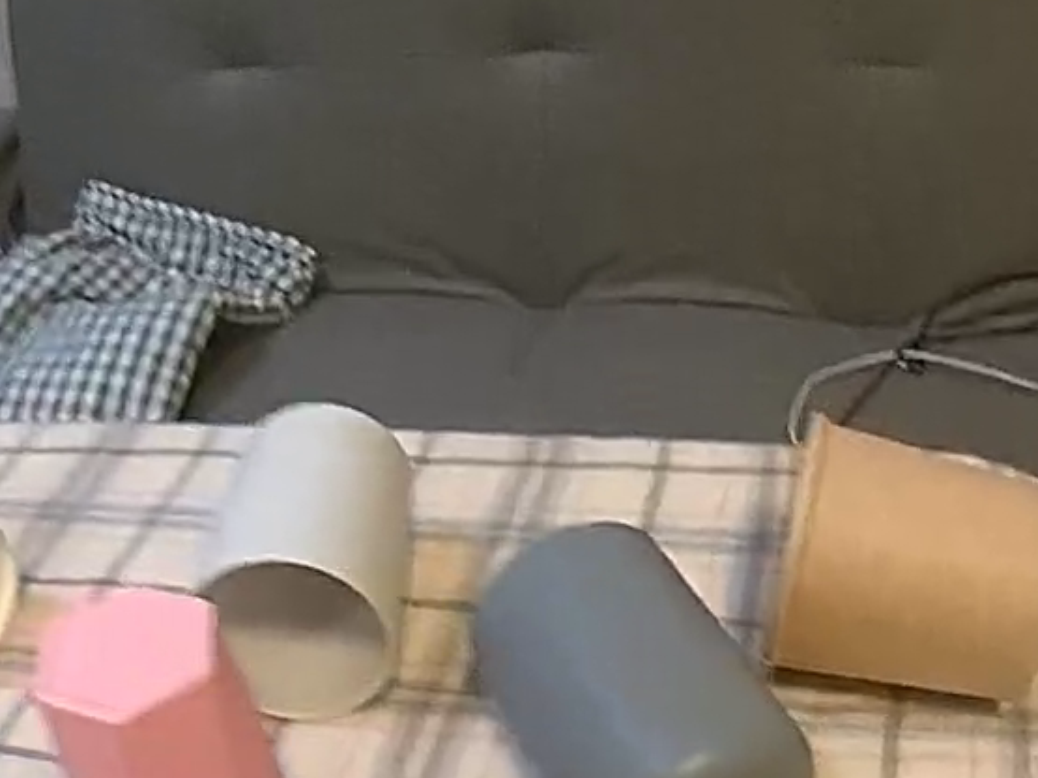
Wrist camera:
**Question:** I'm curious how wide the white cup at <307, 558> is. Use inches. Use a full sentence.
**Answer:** The physical width of the white cup at <307, 558> comes out to 2.6 inches.

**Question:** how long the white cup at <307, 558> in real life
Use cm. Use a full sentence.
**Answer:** The overall length of the white cup at <307, 558> works out to 11.4 centimeters.

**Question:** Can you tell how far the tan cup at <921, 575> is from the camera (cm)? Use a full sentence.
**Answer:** The z-distance from the camera to the tan cup at <921, 575> is 33.7 centimeters.

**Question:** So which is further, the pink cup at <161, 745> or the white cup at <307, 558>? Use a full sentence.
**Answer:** Checking the pink cup at <161, 745> against the white cup at <307, 558>, the farther from the camera turns out to be the white cup.

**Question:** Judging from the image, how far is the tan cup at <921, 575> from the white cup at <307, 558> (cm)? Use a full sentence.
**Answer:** The Euclidean distance from the tan cup at <921, 575> to the white cup at <307, 558> measures 18.8 centimeters.

